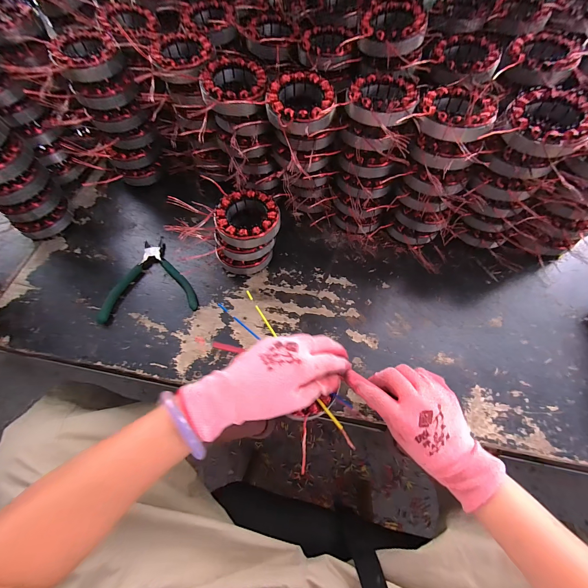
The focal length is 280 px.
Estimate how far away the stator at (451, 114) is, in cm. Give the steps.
Endpoints: (414, 115), (497, 115)
Actual span: about 9.9 cm
Apparent span = 497 - 414 = 83 px
Distance from the camera = focal length * actual span / apparent span = 280 * 9.9 / 83 = 33.4 cm
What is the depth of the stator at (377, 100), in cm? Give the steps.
Endpoints: (345, 99), (418, 99)
Actual span: about 9.2 cm
Apparent span = 418 - 345 = 73 px
Distance from the camera = focal length * actual span / apparent span = 280 * 9.2 / 73 = 35.3 cm
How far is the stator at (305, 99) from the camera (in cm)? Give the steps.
Endpoints: (265, 103), (336, 103)
Actual span: about 9.1 cm
Apparent span = 336 - 265 = 71 px
Distance from the camera = focal length * actual span / apparent span = 280 * 9.1 / 71 = 35.9 cm
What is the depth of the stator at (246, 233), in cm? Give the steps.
Endpoints: (213, 219), (280, 219)
Actual span: about 9.4 cm
Apparent span = 280 - 213 = 67 px
Distance from the camera = focal length * actual span / apparent span = 280 * 9.4 / 67 = 39.3 cm
